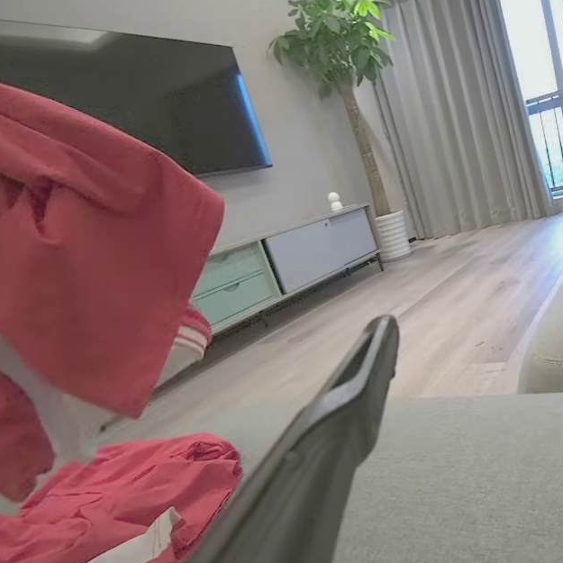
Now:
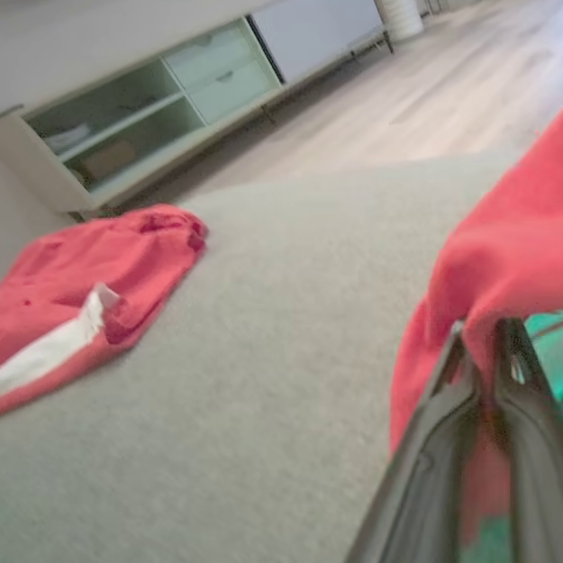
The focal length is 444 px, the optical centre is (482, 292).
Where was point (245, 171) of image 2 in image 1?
[232, 370]
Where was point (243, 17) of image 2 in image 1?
[259, 241]
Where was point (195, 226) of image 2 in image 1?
[234, 454]
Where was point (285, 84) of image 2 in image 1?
[284, 294]
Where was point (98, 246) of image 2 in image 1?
[148, 467]
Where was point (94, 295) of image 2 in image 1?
[164, 516]
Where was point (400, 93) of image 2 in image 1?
[387, 306]
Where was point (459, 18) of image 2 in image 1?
[441, 245]
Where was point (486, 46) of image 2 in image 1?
[464, 270]
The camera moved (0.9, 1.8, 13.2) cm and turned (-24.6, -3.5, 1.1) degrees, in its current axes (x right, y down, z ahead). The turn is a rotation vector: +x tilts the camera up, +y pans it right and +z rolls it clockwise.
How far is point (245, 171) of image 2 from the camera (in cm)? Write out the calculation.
Match in image 1: (232, 370)
Lens distortion: small
Without the rotation = (232, 370) rotated by (24.6, 3.5, -1.1) degrees = (263, 181)
Disparity in x = 263 - 245 = 18 px
Pixels from centre = 263 - 482 = -219 px
Depth = (focal length * move right - pixels from centre * move ahead) / disparity = (444 * 0.9 - (-219) * 13.2) / 18 = (399.6 - (-2890.8)) / 18 = 3290.4 / 18 = 182.8 cm
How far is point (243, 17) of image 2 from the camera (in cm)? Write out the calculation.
Match in image 1: (259, 241)
Lens distortion: too large to triangulate
Depth: about 188.2 cm
